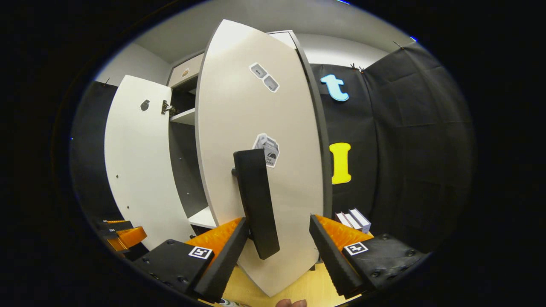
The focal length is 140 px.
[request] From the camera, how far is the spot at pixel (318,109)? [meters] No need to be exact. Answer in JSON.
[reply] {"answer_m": 0.28}
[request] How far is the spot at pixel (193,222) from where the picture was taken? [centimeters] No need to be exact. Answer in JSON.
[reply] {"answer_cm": 40}
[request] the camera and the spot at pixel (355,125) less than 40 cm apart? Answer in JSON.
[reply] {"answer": false}
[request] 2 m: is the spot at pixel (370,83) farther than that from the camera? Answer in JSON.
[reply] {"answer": false}
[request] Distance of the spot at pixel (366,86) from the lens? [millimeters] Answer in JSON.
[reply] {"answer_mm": 757}
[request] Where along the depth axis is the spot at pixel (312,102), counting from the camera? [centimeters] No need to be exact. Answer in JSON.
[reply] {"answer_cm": 28}
